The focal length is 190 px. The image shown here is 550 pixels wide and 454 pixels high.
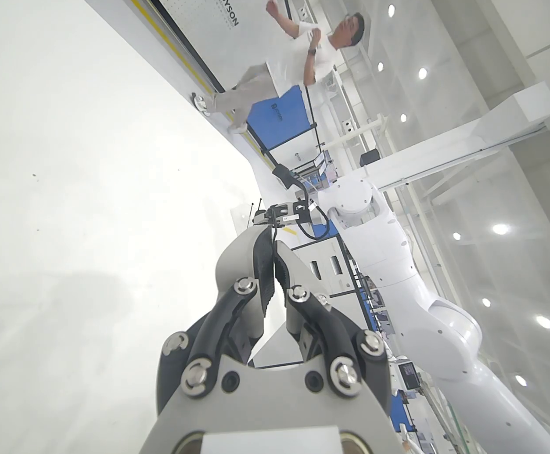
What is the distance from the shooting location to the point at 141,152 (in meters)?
0.277

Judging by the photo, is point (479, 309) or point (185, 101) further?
point (479, 309)

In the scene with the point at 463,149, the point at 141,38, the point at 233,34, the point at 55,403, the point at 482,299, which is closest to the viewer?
the point at 55,403

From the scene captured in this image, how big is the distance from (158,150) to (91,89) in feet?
0.312

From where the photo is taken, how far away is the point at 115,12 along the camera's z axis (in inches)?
45.65

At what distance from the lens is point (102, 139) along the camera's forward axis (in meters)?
0.229

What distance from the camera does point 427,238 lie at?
158.60 inches

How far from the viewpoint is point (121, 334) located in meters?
0.184

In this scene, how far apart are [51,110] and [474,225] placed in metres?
4.354

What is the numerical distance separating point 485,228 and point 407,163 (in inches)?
65.54

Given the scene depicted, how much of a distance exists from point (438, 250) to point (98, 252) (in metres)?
4.961

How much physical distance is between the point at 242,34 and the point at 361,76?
11.452ft

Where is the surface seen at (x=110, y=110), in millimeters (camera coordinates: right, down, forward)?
(-213, -150, 252)

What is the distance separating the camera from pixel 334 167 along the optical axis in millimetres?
3884

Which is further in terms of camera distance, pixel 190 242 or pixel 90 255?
pixel 190 242

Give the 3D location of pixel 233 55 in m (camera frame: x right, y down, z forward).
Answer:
(-0.352, -1.429, 1.673)

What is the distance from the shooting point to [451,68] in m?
2.592

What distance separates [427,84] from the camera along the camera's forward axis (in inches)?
115.94

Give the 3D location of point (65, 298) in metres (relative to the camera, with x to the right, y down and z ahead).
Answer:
(-0.173, 0.059, 0.154)

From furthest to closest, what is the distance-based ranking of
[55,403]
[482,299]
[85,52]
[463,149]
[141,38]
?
[482,299], [463,149], [141,38], [85,52], [55,403]

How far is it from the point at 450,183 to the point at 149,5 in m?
4.240

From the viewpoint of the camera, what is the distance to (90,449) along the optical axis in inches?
5.50

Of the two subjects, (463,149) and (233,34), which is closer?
(233,34)
